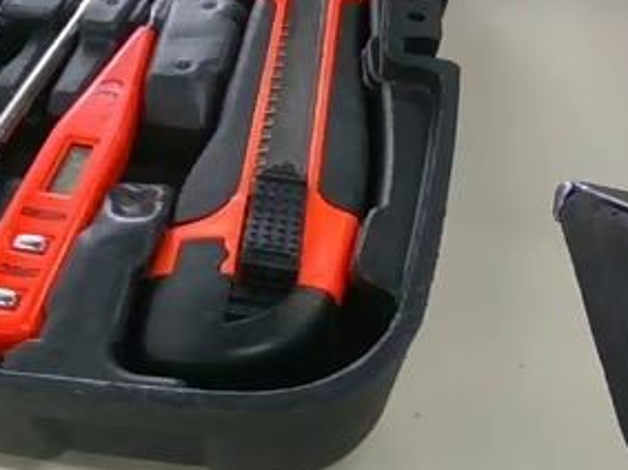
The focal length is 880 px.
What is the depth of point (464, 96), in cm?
24.8
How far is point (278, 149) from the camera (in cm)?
18.8
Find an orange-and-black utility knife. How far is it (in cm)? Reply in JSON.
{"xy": [256, 251], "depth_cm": 16.2}
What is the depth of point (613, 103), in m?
0.241
